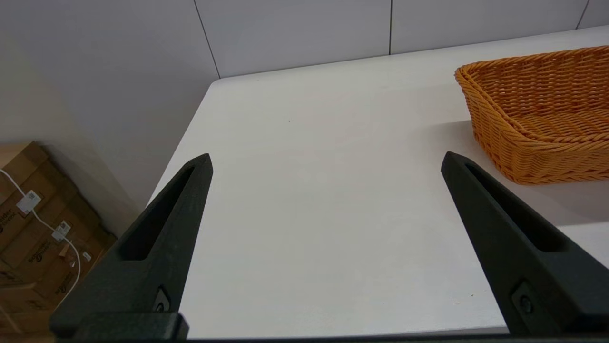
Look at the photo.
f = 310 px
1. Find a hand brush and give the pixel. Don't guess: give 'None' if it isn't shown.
None
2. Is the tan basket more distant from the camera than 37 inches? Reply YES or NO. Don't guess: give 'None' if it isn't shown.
NO
